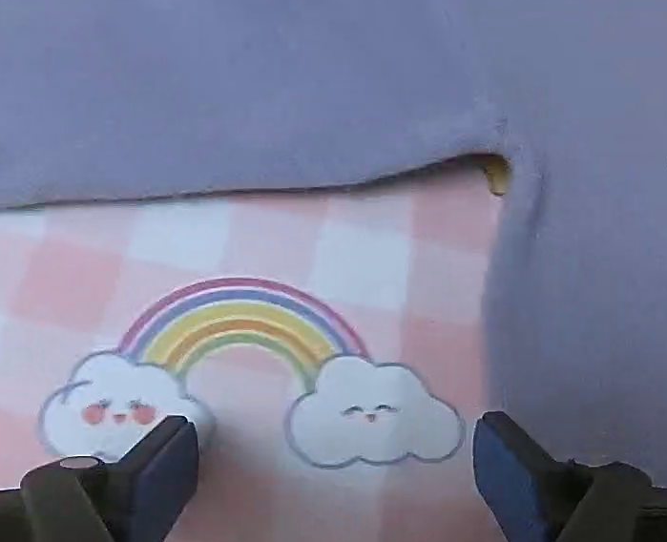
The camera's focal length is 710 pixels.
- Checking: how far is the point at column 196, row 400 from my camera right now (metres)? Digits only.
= 0.169
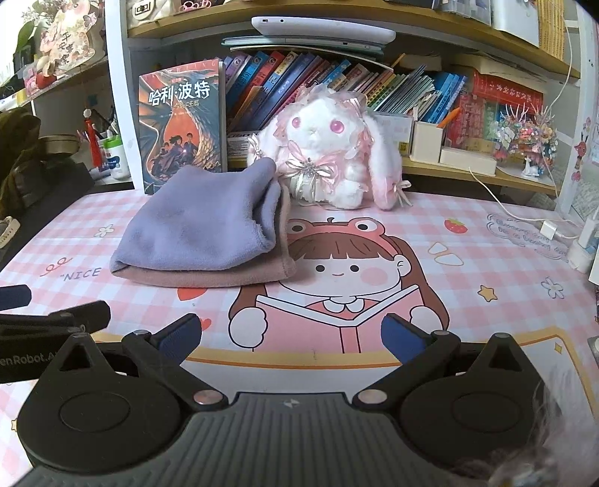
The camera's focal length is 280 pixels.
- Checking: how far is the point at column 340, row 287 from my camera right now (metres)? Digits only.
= 0.266
